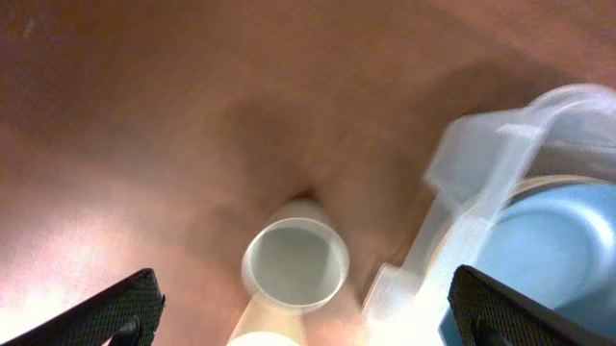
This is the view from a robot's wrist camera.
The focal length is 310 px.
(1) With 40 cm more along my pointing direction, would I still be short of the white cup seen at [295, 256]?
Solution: No
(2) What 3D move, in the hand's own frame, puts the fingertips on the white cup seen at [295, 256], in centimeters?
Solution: 1.3 cm to the left, 13.2 cm down and 16.5 cm forward
